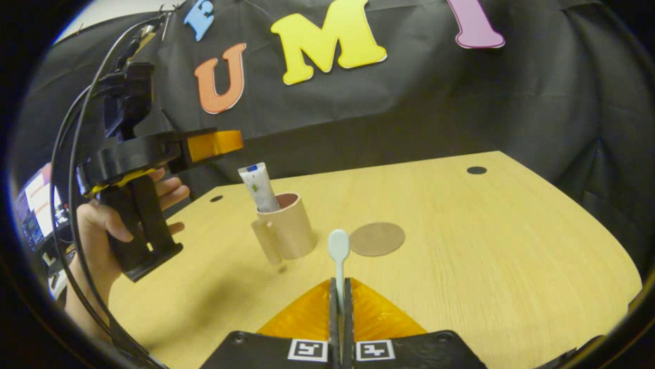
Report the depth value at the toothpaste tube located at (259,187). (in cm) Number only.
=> 29.0
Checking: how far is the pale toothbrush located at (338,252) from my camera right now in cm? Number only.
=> 13.9
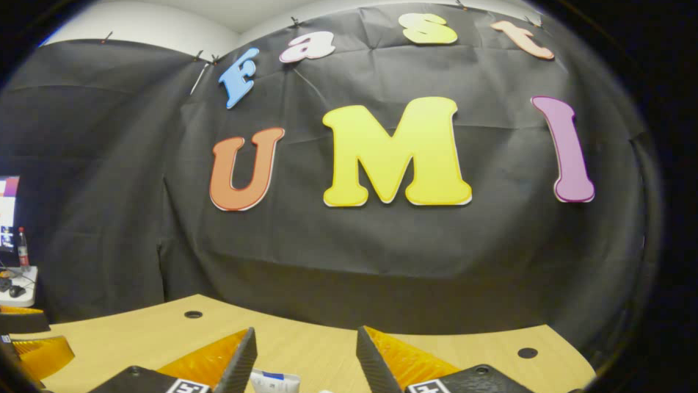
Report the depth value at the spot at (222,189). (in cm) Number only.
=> 73.0
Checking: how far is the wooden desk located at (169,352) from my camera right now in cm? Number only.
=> 26.5
